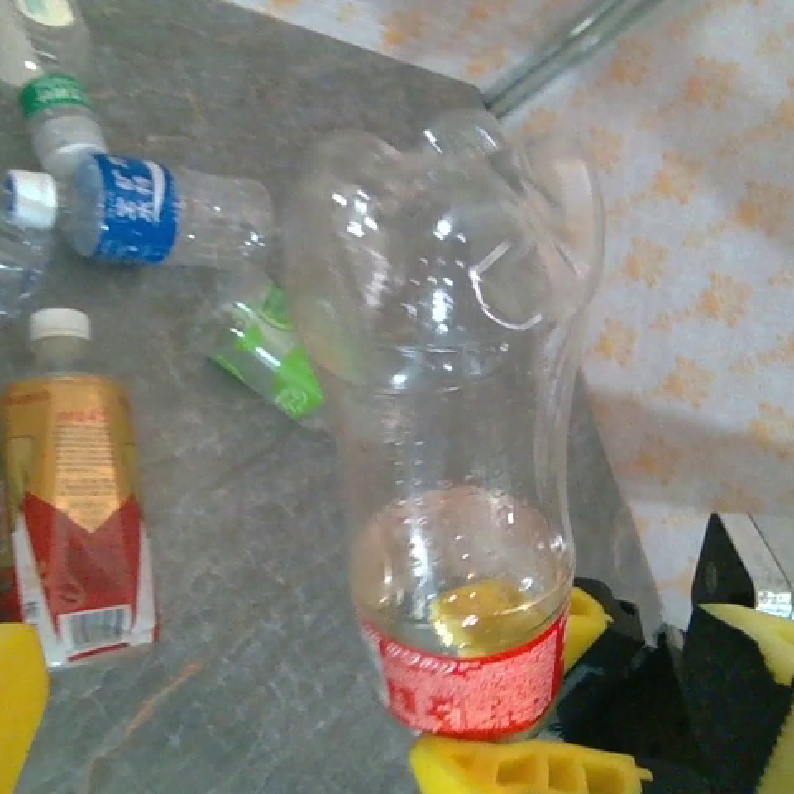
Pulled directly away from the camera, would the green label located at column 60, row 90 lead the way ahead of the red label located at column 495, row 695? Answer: Yes.
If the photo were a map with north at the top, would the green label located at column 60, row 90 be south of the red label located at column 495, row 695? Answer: No.
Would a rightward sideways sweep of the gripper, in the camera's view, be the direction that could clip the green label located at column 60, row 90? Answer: No.
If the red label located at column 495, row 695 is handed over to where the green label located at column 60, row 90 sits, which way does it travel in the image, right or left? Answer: Left.
